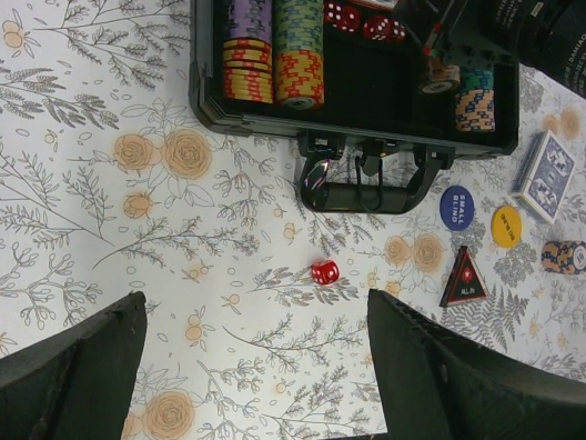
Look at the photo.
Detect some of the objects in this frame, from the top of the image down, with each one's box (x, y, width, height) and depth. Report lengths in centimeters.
- red die: [324, 1, 19, 23]; 36.4 cm
- red die: [334, 7, 27, 26]; 37.2 cm
- poker chip stack: [456, 68, 40, 64]; 40.8 cm
- deck of cards: [511, 131, 65, 93]; 49.4 cm
- blue round button: [440, 186, 35, 45]; 45.6 cm
- yellow round button: [492, 206, 31, 43]; 49.2 cm
- black triangular button: [440, 247, 47, 60]; 45.7 cm
- red die: [312, 261, 28, 25]; 37.4 cm

